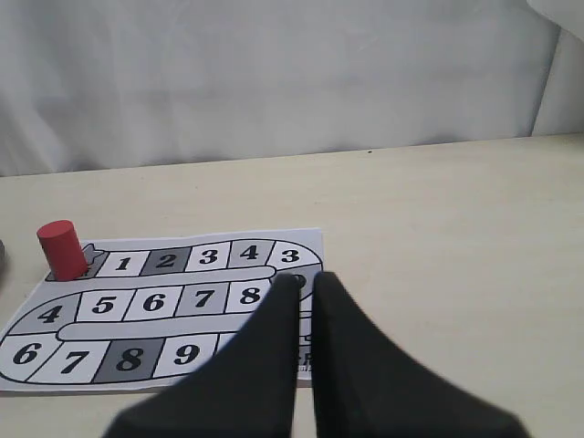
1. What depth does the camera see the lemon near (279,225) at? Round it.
The camera can't see the lemon from here.
2. Can the camera see the board right now?
Yes.
